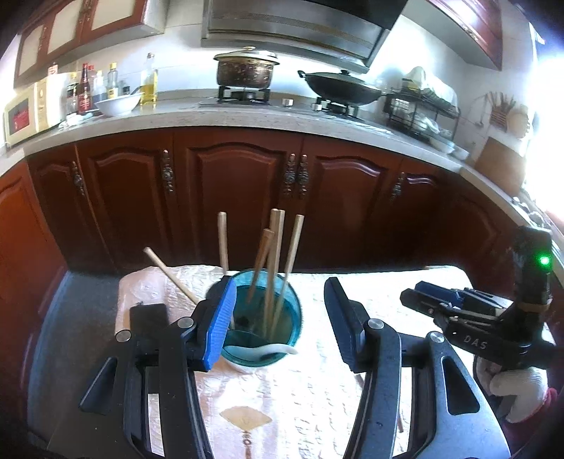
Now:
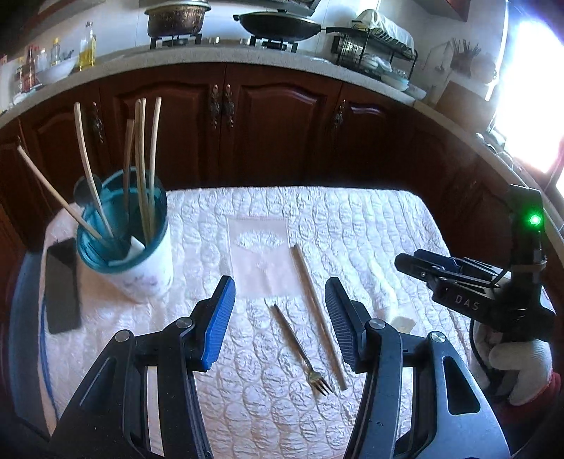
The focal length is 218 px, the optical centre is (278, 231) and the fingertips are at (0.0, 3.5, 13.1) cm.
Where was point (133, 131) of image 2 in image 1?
[270, 240]
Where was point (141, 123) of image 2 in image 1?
[278, 233]
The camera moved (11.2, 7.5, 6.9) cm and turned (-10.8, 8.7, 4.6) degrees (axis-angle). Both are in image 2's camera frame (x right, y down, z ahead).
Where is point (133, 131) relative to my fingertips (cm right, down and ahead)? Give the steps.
Match in image 1: (270, 240)
Lens distortion: too large to triangulate
Estimated depth ≈ 18.6 cm
Right of the camera ≈ -16.4 cm
Down from the camera ≈ -11.3 cm
From the fingertips = (right, down, depth) - fingertips = (-16.4, -11.3, 18.6) - (0.0, 3.5, 13.1) = (-16.4, -14.8, 5.5) cm
Is that point where the fingertips would close? no
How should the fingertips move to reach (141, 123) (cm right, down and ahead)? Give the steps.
Match in image 1: (278, 233)
Lens distortion: too large to triangulate
Estimated depth ≈ 18.4 cm
Right of the camera ≈ -15.2 cm
Down from the camera ≈ -11.9 cm
From the fingertips = (right, down, depth) - fingertips = (-15.2, -11.9, 18.4) - (0.0, 3.5, 13.1) = (-15.2, -15.4, 5.3) cm
Is that point where the fingertips would close? no
